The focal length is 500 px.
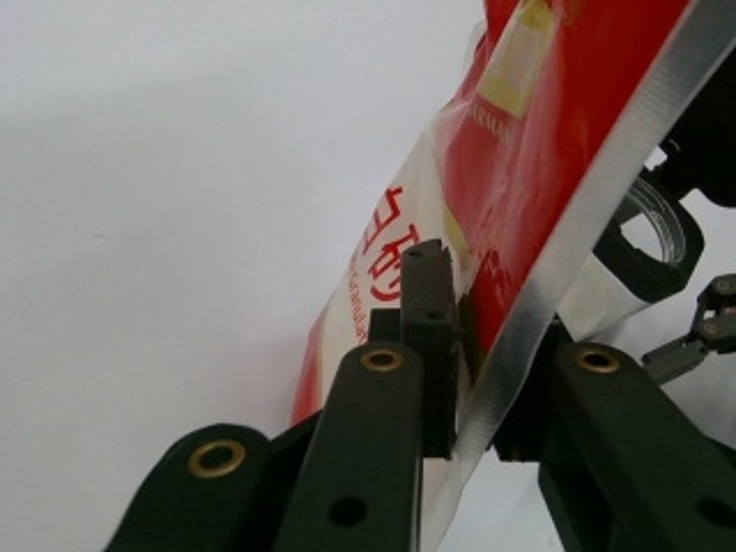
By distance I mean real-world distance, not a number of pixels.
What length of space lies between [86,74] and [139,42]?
0.037 metres

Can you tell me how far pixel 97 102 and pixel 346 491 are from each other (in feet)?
0.843

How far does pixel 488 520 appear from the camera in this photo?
0.226 m

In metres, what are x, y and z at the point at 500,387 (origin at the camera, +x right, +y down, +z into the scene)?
(0.021, 0.018, 0.078)

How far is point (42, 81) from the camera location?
0.243 metres

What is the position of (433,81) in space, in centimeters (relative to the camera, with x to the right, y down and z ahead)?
(4.9, -14.2, 36.1)

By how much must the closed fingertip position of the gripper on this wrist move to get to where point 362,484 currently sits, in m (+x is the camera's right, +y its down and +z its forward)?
(-0.020, 0.016, -0.058)

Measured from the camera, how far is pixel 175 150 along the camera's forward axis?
253 millimetres

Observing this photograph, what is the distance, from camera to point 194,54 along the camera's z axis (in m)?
0.285

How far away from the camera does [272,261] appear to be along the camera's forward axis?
24.5 centimetres

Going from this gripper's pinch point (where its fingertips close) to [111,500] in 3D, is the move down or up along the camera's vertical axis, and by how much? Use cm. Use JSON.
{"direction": "down", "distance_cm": 7.1}

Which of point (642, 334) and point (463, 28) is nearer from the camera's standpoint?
point (642, 334)

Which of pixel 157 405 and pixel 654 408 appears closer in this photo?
pixel 654 408

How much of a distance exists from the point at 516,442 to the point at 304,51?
0.302m

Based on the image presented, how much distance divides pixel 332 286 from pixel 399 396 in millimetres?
186

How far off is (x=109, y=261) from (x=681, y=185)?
29.4cm

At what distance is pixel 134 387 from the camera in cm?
19.8

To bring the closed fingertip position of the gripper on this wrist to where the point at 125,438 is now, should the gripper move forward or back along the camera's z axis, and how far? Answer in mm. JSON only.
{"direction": "forward", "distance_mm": 77}

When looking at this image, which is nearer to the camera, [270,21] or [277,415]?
[277,415]

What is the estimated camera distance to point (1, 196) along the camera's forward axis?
0.696 ft

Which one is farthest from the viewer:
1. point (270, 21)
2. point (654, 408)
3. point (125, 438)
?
point (270, 21)

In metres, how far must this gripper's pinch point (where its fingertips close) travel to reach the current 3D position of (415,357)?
0.038

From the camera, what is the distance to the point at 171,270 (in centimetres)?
22.4

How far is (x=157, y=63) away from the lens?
0.896 ft

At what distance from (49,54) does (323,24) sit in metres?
0.166

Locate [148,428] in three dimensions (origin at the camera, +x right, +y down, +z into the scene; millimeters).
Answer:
(-82, 57, 193)

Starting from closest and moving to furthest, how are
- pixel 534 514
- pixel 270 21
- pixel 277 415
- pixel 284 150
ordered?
pixel 277 415
pixel 534 514
pixel 284 150
pixel 270 21
